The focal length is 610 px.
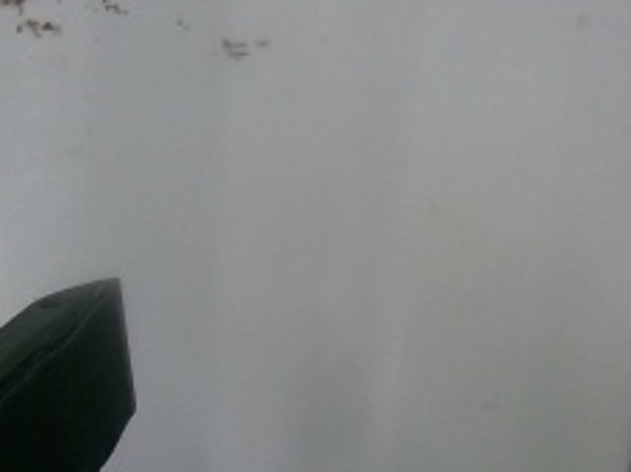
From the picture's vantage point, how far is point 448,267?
0.227 m

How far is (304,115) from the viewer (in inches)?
8.65

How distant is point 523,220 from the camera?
0.225 m

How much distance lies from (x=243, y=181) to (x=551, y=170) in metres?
0.114

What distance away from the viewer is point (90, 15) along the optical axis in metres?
0.215

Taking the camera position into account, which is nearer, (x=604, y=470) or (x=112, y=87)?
(x=112, y=87)

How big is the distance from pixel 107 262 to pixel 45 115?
0.185 feet

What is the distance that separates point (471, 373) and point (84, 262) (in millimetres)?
153

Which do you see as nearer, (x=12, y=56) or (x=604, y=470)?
(x=12, y=56)

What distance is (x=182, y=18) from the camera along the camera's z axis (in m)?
0.215

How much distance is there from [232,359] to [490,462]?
0.367 ft

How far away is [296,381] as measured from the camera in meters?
0.233

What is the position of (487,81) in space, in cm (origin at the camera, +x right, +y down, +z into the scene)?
(6.2, -5.6, 21.8)

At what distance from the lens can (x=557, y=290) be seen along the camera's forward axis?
22.8 cm

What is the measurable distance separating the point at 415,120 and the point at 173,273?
105 millimetres

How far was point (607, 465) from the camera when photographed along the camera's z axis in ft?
0.781

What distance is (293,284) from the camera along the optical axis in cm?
22.8

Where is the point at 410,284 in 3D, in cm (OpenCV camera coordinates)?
(3.6, 1.9, 22.8)

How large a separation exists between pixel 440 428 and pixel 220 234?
11.5 centimetres

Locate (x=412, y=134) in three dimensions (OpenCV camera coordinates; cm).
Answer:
(3.6, -3.7, 22.0)
